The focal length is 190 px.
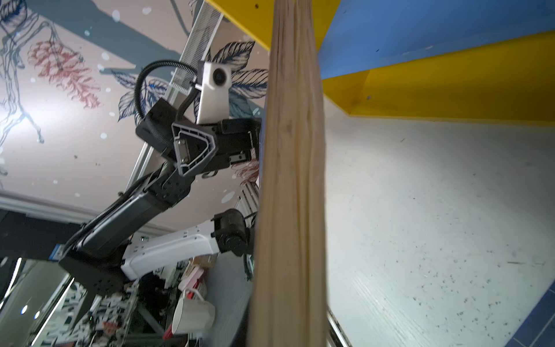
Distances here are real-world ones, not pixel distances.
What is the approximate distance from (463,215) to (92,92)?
0.851 metres

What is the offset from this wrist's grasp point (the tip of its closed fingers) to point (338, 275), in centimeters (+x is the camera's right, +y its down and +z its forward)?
(10.6, 11.8, 24.0)

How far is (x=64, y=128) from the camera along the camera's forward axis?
55.7 centimetres

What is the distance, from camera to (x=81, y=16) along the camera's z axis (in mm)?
497

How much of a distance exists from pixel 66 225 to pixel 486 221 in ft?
3.560

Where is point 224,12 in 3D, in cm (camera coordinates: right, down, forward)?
(-7.8, -21.9, 28.9)

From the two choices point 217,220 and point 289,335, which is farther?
point 217,220

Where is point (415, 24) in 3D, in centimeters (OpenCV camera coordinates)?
(14.4, -14.2, 20.3)

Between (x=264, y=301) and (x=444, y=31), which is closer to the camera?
(x=264, y=301)

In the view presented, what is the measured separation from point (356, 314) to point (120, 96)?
0.766 meters

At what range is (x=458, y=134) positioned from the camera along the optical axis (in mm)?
263

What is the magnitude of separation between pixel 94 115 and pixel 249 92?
0.466m

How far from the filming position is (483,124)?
244 millimetres

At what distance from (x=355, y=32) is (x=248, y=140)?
22.0 cm

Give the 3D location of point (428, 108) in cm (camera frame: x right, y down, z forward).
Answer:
(23.0, -8.9, 29.5)

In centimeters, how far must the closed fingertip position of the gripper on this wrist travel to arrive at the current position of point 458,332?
24.4

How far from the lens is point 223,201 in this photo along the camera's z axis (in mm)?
804

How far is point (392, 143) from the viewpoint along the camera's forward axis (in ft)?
1.100

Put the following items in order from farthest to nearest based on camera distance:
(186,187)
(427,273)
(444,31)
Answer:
(186,187) > (427,273) > (444,31)

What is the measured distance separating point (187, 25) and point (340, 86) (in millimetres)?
492

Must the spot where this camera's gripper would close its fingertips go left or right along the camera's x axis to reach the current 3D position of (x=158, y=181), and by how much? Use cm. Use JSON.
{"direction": "left", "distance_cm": 20.4}

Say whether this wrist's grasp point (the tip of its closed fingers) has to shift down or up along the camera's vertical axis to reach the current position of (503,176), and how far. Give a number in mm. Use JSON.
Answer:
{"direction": "up", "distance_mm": 44}

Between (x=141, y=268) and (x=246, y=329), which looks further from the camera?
(x=246, y=329)

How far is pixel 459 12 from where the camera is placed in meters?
0.169

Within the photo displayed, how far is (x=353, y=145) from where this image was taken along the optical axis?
404mm

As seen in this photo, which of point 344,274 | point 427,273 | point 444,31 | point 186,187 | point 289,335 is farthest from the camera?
point 186,187

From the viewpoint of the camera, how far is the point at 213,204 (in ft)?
2.600
